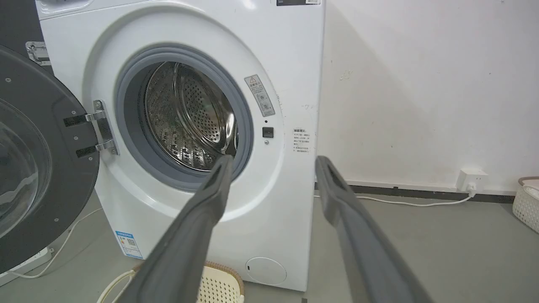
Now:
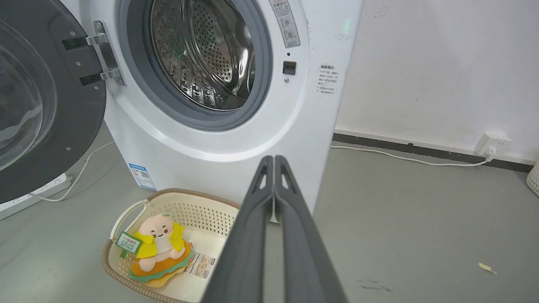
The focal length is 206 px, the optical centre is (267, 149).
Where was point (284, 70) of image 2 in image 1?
[264, 134]
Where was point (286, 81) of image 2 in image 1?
[266, 143]
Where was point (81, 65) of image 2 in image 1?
[78, 139]
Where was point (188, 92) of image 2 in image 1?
[178, 155]
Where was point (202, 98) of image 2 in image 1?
[191, 159]
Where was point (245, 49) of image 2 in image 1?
[231, 114]
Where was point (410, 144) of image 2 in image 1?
[395, 187]
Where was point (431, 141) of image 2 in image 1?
[414, 182]
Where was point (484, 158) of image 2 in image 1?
[467, 194]
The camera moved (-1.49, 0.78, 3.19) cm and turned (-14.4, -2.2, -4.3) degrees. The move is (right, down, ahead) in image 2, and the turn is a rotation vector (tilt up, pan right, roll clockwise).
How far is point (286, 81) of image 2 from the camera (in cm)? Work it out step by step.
In image 1: (266, 143)
Lens distortion: small
Without the rotation = (266, 143) rotated by (14.4, 2.2, 4.3) degrees = (277, 90)
Parallax in x = 277 - 286 = -9 px, too small to triangulate
Depth by eye ≈ 37.8 cm
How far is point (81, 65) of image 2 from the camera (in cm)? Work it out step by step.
In image 1: (78, 139)
Lens distortion: too large to triangulate
Depth by eye ≈ 41.0 cm
